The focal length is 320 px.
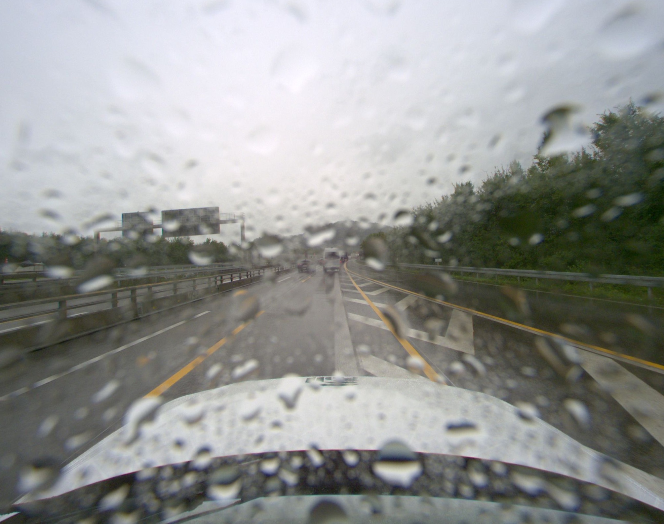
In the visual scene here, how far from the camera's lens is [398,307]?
982 cm

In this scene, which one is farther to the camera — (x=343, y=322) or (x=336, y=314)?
(x=336, y=314)

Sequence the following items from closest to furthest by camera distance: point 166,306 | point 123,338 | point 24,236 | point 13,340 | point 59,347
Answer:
point 13,340 → point 59,347 → point 123,338 → point 166,306 → point 24,236

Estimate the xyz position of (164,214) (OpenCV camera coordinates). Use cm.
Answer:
(-2646, -744, 4983)

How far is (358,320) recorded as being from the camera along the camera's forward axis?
775 centimetres

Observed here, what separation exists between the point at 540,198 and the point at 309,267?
2196cm

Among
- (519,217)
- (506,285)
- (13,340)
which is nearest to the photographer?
(13,340)

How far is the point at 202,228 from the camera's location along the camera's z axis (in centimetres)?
4967

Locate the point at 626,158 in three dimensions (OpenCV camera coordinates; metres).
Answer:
(13.34, -4.67, 14.67)

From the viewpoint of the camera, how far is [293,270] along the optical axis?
40804mm

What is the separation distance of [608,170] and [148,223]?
5425 cm

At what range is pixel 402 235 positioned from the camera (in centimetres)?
4911

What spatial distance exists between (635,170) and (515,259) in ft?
26.7

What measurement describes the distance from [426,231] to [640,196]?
79.7ft

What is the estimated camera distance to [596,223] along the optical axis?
16.4 meters

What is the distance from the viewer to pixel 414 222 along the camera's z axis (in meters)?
38.9

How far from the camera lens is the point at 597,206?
15566 millimetres

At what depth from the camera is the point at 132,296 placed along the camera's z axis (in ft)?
27.7

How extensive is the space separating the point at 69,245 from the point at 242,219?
26.1 m

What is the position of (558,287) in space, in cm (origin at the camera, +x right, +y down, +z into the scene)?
(1001, 110, 1441)

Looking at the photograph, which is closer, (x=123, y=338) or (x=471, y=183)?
(x=123, y=338)

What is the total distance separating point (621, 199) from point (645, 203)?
8.58 feet

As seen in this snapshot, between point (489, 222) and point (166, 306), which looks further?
point (489, 222)
